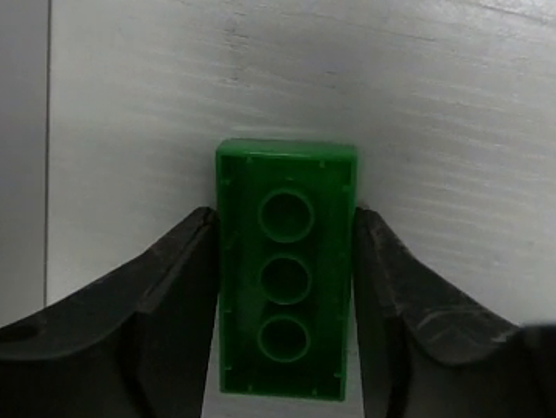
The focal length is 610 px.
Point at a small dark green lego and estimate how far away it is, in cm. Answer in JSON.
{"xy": [283, 191], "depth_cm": 12.8}
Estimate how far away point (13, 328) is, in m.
0.077
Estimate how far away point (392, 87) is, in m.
0.140
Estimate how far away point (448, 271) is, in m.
0.152
